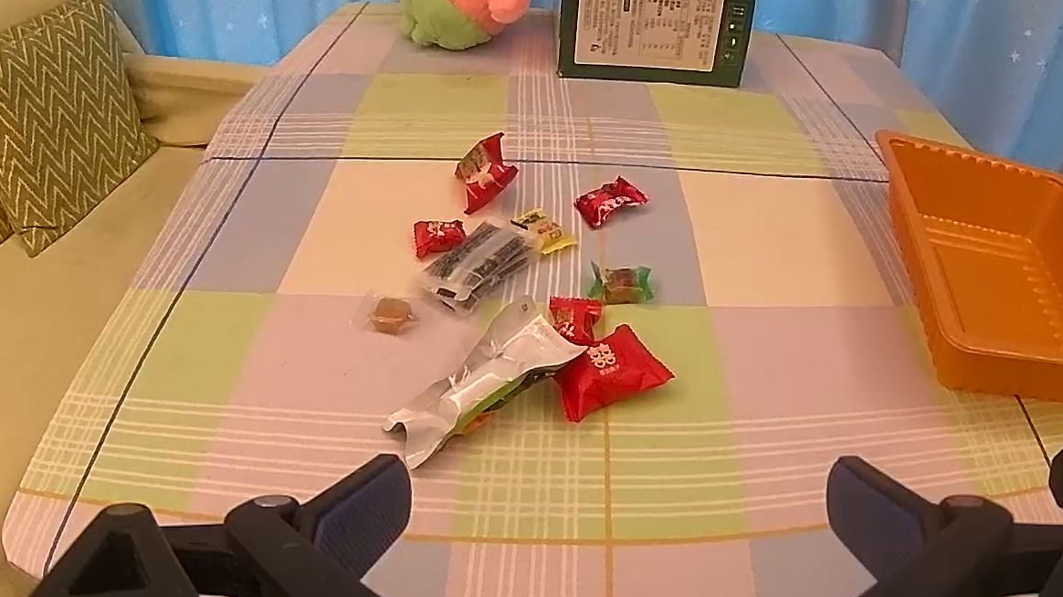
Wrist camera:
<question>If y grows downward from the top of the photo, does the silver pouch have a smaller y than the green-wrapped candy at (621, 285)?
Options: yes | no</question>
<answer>no</answer>
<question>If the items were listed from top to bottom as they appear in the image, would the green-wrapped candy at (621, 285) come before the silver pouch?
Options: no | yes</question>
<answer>yes</answer>
